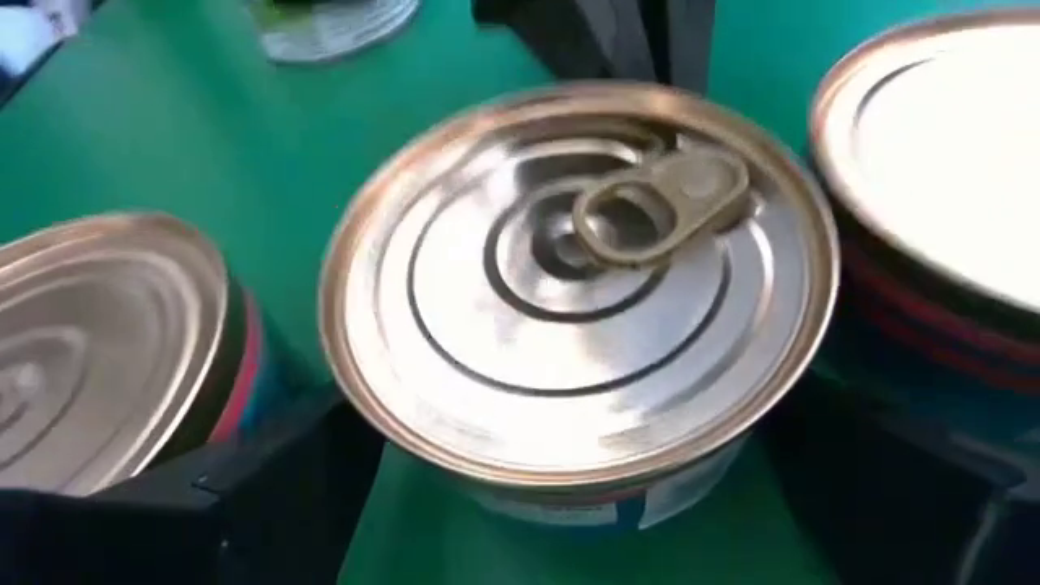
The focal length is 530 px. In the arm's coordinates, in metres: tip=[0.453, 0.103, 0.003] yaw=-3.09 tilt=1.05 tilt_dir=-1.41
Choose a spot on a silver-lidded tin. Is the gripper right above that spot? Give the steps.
Silver-lidded tin: pixel (561, 355)
Going straight down, the gripper lands at: (579, 383)
Offset right in the picture ≈ -0.001 m
Offset up in the picture ≈ -0.011 m (measured parallel to the ground, though from here the point appears above the landing spot)
Picture right, in the arm's axes = (cos(yaw), sin(yaw)) = (cos(-3.09), sin(-3.09)) = (-0.999, -0.052)
Picture up, in the arm's axes = (-sin(yaw), cos(yaw)) = (0.052, -0.999)
Move = offset right × picture right + offset up × picture up = -0.001 × (-0.999, -0.052) + (-0.011) × (0.052, -0.999) = (0.000, 0.011) m
Goal = tip + move = (0.453, 0.103) + (0.000, 0.011) = (0.453, 0.114) m
Distance to move = √(0.000² + 0.011²) = 0.011 m
Lined up (within 0.02 m)? 0.011 < 0.02, so yes
